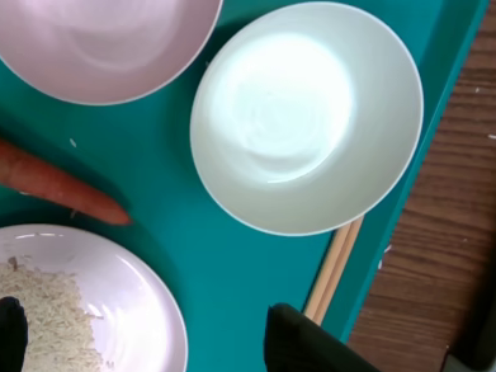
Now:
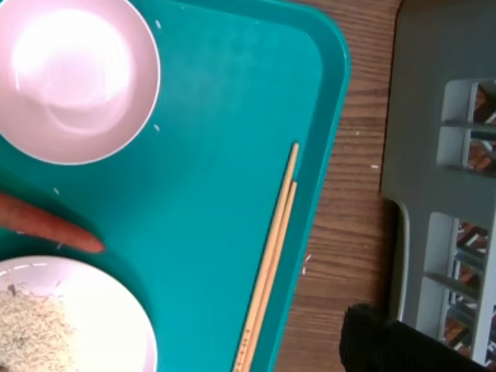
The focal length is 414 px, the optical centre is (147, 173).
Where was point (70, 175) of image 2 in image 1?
[91, 124]
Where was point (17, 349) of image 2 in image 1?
hidden
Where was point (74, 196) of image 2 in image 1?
[95, 151]
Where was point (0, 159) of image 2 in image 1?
[2, 97]
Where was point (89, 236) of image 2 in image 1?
[111, 204]
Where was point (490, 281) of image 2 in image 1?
out of view
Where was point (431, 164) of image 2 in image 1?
out of view
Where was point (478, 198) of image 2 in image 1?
out of view
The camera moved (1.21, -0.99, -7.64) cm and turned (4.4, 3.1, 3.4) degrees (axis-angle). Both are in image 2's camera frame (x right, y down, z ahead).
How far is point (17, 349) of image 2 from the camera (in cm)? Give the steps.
In image 1: hidden, so can't triangulate
Depth by eye ≈ 33.4 cm
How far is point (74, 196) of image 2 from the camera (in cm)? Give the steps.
In image 1: (95, 151)
Lens distortion: small
With the camera's turn undone = (95, 151) rotated by (-4.4, -3.1, -3.4) degrees = (72, 187)
Disparity in y = 187 - 196 = -9 px, too small to triangulate
Depth by eye ≈ 33.2 cm
